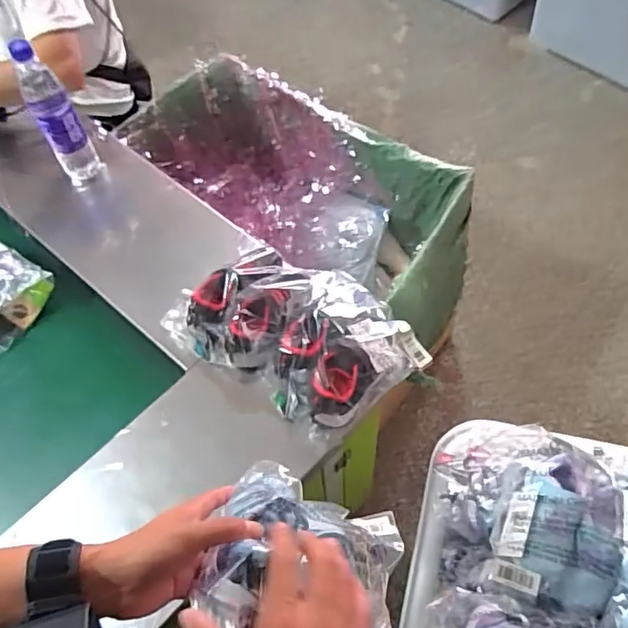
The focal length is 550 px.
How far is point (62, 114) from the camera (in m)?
0.885
